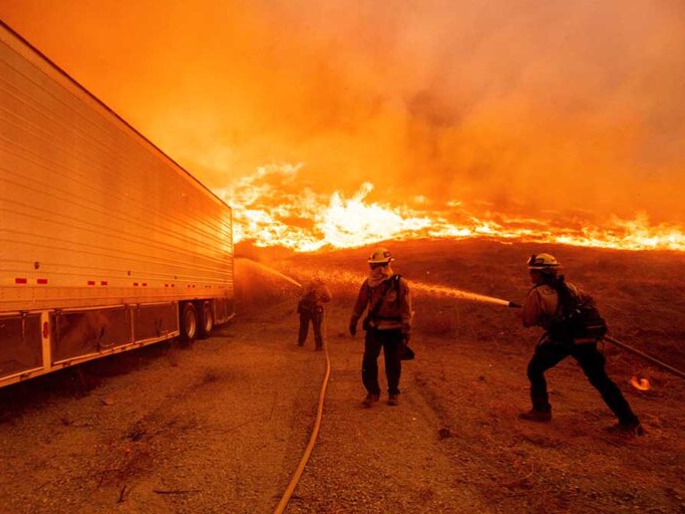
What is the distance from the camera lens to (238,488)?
3.92 m

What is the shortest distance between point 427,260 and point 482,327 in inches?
585

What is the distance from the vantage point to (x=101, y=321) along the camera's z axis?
7.66 metres

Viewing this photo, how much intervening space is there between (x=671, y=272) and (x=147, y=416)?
23.0 meters

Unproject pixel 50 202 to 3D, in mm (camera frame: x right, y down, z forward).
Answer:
(-3885, -727, 6262)

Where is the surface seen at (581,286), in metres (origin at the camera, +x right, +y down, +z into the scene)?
(9.97, 1.24, 19.63)

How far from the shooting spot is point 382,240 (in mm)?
44215

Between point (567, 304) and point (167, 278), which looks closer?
point (567, 304)

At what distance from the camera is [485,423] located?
581 centimetres

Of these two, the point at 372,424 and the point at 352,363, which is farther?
the point at 352,363

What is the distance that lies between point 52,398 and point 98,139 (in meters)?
4.11

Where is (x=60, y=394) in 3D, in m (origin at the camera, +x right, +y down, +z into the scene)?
(-4.39, 2.14, 7.33)

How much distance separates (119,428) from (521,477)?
459 cm

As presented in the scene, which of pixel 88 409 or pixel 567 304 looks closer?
pixel 567 304

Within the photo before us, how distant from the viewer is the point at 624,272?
2156cm

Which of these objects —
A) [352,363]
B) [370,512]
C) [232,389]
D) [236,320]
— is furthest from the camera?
[236,320]

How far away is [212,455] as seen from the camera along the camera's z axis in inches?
186

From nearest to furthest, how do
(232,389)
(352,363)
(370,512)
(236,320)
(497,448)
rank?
(370,512)
(497,448)
(232,389)
(352,363)
(236,320)

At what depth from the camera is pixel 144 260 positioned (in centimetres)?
932

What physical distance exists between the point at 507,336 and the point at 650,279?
9404 mm

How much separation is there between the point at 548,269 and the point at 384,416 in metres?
2.73

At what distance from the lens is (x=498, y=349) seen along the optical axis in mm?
13245

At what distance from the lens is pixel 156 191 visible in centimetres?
1015
